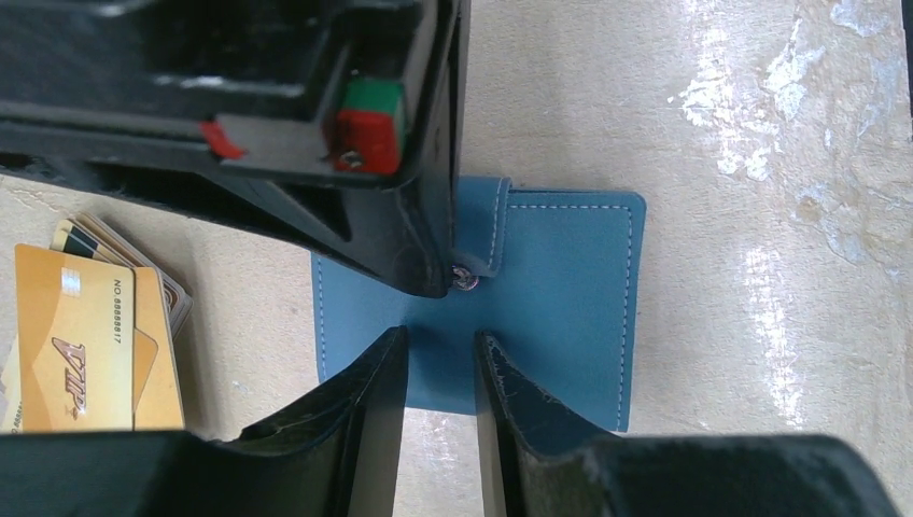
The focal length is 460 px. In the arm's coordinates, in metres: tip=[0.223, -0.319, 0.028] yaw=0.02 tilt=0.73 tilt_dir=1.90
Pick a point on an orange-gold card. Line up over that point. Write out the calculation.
Orange-gold card: at (74, 290)
Where the gripper would land: (440, 336)
Error right in the image ≈ -0.141 m
Error up in the image ≈ 0.009 m
Image right, in the arm's axes = (cos(yaw), sin(yaw)) = (cos(0.02), sin(0.02)) = (1.000, 0.020)
Image up, in the arm's axes = (-sin(yaw), cos(yaw)) = (-0.020, 1.000)
Move = error right · image right + error up · image up = -0.141 · (1.000, 0.020) + 0.009 · (-0.020, 1.000) = (-0.141, 0.006) m
Goal = tip + move = (0.223, -0.319) + (-0.141, 0.006) = (0.082, -0.313) m
Length of the move = √((-0.141)² + 0.006²) = 0.141 m
Lined up already (within 0.02 m)? 0.141 ≥ 0.02, so no
